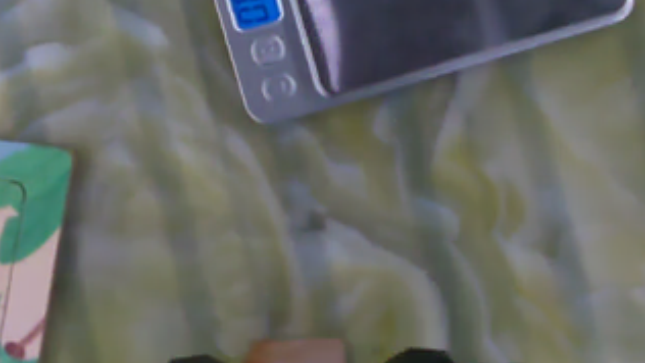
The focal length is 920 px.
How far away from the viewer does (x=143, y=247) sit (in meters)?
0.344

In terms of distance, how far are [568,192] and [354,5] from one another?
106 millimetres

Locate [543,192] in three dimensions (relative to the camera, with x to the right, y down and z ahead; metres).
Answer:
(0.082, 0.004, 0.344)

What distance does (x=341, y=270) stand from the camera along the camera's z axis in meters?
0.345

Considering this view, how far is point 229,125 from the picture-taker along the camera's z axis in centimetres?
34.2

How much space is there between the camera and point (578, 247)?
34.5cm

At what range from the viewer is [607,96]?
1.123ft

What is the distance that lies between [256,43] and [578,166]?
0.128 meters

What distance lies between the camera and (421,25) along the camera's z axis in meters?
0.328

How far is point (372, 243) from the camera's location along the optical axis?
1.131ft

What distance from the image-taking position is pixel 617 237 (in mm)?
345

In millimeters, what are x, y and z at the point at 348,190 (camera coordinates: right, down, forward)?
(10, 3, 344)

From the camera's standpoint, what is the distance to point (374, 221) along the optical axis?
1.130 feet

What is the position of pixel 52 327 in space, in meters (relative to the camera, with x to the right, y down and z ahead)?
(-0.101, 0.054, 0.346)

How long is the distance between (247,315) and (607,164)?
0.145 m

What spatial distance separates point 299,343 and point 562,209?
0.110 meters

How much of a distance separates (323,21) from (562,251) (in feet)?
0.404

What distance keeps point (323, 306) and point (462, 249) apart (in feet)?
0.183
